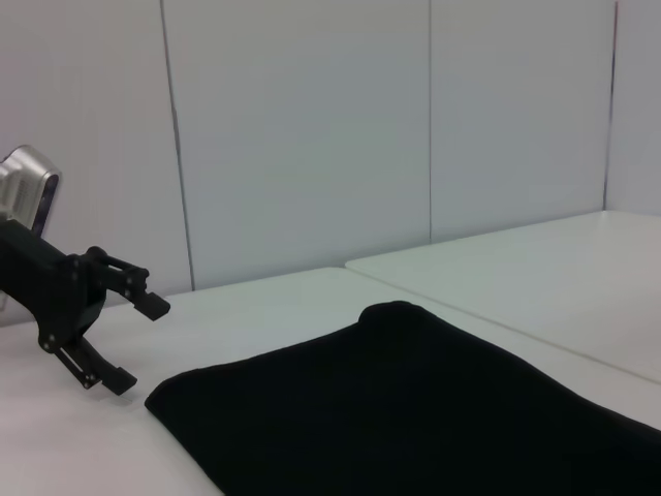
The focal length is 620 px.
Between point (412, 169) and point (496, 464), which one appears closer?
point (496, 464)

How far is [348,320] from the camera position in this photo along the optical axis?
2.211 feet

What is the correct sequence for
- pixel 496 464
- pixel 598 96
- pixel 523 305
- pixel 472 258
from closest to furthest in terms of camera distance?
pixel 496 464 < pixel 523 305 < pixel 472 258 < pixel 598 96

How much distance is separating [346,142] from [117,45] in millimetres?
329

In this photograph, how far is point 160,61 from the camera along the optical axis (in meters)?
0.752

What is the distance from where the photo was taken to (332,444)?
1.357 feet

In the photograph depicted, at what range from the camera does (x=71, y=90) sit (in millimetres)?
712

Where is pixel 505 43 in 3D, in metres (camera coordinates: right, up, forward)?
(0.269, 0.328, 1.006)

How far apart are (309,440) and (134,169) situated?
18.50 inches

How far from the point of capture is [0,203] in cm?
53.3

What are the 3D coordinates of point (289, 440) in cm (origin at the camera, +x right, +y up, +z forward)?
(-3.2, -12.8, 42.0)

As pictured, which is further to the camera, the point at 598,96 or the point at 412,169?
the point at 598,96

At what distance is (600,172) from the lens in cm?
118.1

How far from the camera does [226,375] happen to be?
52.0 centimetres

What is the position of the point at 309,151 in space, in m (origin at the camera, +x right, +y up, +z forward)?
(-0.039, 0.137, 0.875)

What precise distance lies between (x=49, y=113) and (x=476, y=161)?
2.099 feet

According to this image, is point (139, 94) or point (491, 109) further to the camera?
point (491, 109)

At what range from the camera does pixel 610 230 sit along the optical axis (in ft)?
3.441

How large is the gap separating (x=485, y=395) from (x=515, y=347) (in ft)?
0.364

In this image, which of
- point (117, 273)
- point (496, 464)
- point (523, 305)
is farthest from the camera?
point (523, 305)

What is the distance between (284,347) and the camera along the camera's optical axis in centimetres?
60.9

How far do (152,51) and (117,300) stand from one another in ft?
0.995

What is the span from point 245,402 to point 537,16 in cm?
83.9
